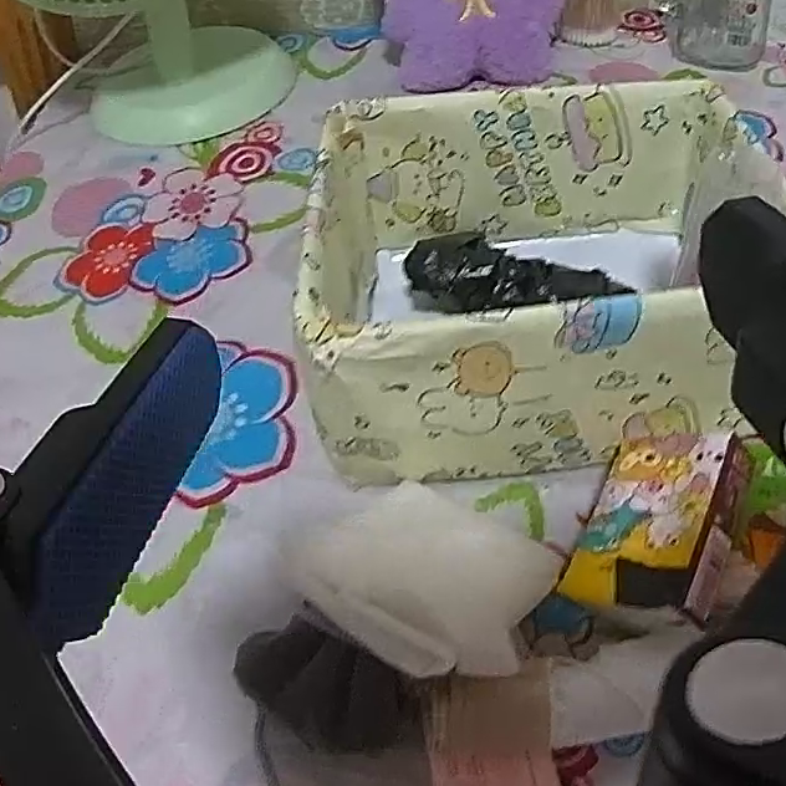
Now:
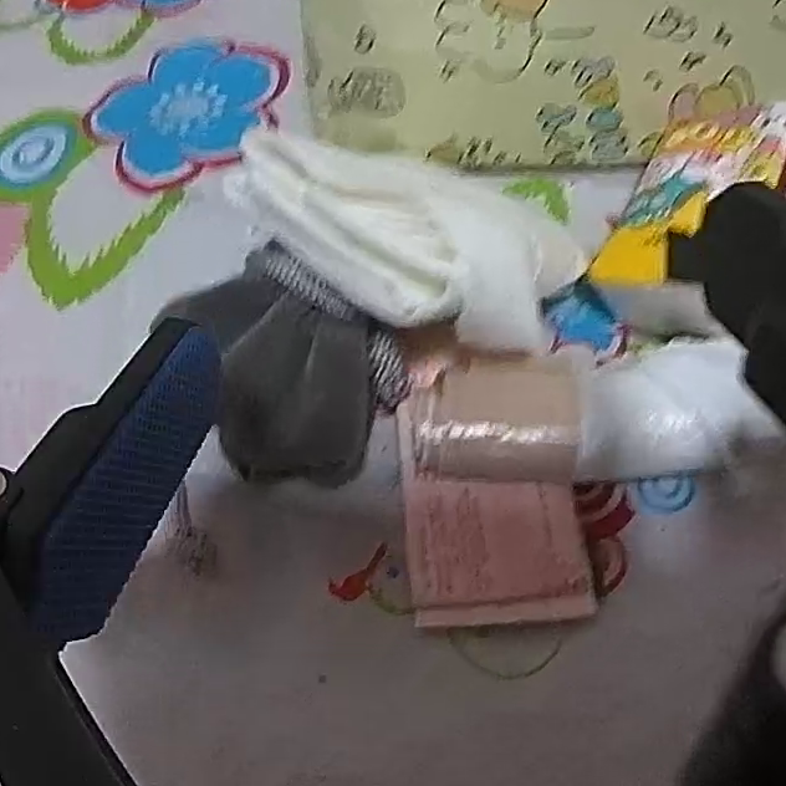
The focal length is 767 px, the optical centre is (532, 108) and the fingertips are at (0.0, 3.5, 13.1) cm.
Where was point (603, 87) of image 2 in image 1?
[564, 426]
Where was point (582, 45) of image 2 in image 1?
[542, 406]
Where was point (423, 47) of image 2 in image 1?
[410, 423]
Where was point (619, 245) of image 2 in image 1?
[581, 565]
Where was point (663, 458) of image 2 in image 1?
[618, 726]
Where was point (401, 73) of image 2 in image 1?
[394, 439]
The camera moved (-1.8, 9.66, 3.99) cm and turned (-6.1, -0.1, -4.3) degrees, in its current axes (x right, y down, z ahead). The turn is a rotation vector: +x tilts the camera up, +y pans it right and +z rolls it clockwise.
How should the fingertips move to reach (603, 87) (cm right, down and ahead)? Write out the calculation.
Same point in image 1: (564, 426)
Lens distortion: too large to triangulate
Depth by eye ≈ 24.0 cm
Right of the camera = (x − centre x) × depth ÷ focal length = (603 − 532) × 24.0 ÷ 767 = 2.2 cm
Down from the camera = (y − centre y) × depth ÷ focal length = (87 − 108) × 24.0 ÷ 767 = -0.7 cm
From the fingertips = (right, down, depth) − fingertips = (2.2, -0.7, 24.0) − (0.0, 3.5, 13.1) = (2.2, -4.2, 10.9) cm
If I closed now, would that point be between the fingertips? no
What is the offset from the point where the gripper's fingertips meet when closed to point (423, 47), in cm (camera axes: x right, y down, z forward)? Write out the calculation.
Same point in image 1: (410, 423)
Lens distortion: too large to triangulate
Depth by eye ≈ 21.9 cm
Right of the camera = (x − centre x) × depth ÷ focal length = (423 − 532) × 21.9 ÷ 767 = -3.1 cm
Down from the camera = (y − centre y) × depth ÷ focal length = (47 − 108) × 21.9 ÷ 767 = -1.7 cm
From the fingertips = (right, down, depth) − fingertips = (-3.1, -1.7, 21.9) − (0.0, 3.5, 13.1) = (-3.1, -5.2, 8.8) cm
If I closed now, would that point be between the fingertips? no
